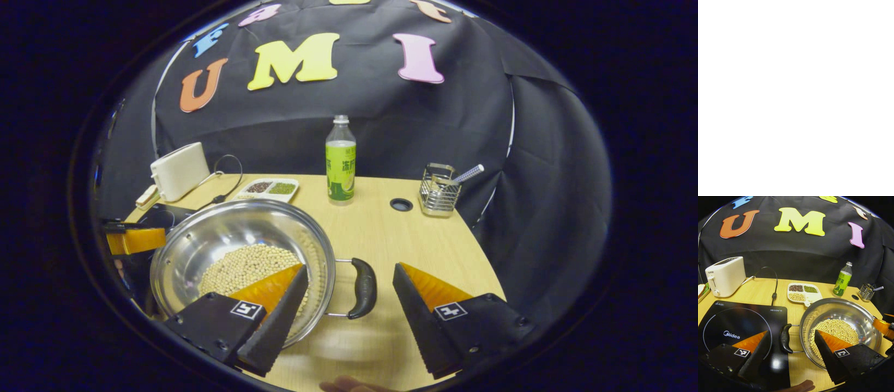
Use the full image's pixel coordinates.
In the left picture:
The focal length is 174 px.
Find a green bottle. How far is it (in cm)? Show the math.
Position in the image: (339, 160)
Opposite edges: (325, 158), (355, 158)
Size in pixels = 355 - 325 = 30 px
Physical size ~ 6.0 cm
Distance = focal length * physical size / size in pixels = 174 * 6.0 / 30 = 34.8 cm
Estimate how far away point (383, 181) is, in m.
0.514
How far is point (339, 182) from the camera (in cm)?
36.1
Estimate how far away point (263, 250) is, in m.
0.241
